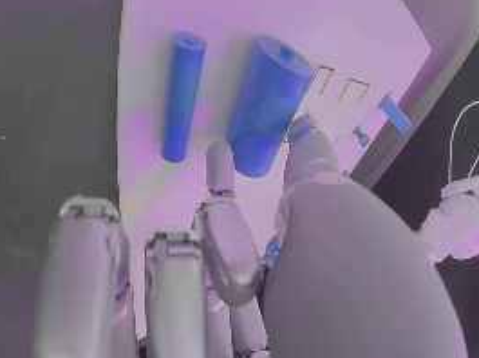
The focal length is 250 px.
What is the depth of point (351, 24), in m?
0.153
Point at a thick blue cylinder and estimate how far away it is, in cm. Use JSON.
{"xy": [275, 82], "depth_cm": 10.9}
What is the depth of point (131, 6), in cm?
6.9
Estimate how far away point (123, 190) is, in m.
0.125
